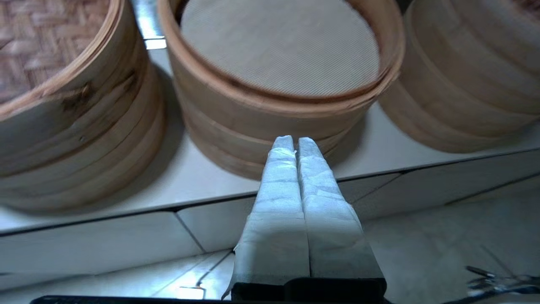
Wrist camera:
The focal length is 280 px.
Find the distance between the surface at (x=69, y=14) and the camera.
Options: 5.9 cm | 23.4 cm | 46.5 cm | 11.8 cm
23.4 cm
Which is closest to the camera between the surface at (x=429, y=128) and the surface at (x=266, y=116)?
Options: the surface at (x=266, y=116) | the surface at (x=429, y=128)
the surface at (x=266, y=116)
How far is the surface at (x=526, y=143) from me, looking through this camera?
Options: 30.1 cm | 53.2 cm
53.2 cm
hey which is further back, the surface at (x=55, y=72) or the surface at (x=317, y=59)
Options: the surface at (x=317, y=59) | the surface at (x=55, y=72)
the surface at (x=317, y=59)
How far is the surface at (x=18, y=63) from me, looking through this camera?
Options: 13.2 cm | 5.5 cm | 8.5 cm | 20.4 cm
20.4 cm
